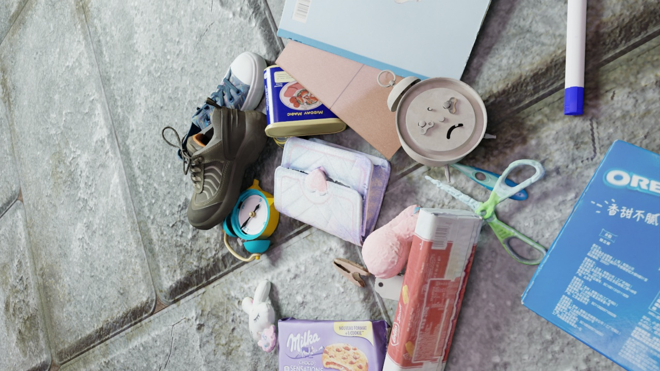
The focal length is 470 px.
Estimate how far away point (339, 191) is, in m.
0.647
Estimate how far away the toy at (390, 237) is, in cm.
60.5
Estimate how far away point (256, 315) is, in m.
0.734
